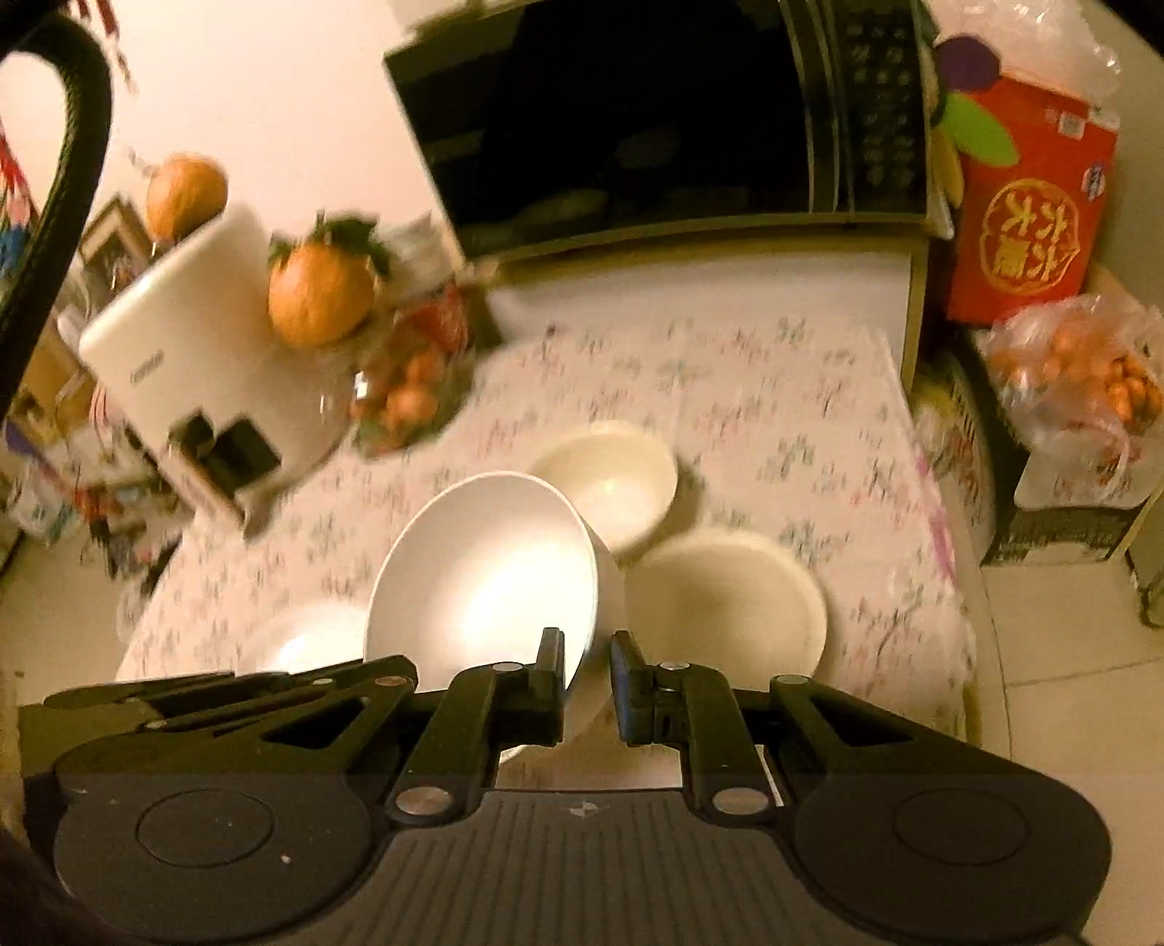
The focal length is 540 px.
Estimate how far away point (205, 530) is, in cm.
52.1
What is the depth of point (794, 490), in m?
0.356
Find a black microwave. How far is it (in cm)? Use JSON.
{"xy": [564, 123], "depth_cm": 35.1}
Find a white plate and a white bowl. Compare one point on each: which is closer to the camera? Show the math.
White plate: at (317, 635), depth ≈ 33.8 cm
White bowl: at (620, 474), depth ≈ 38.7 cm
Comparison: 33.8 < 38.7
Closer: white plate
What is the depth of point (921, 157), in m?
0.304
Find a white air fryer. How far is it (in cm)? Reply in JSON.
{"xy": [236, 412], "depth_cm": 43.5}
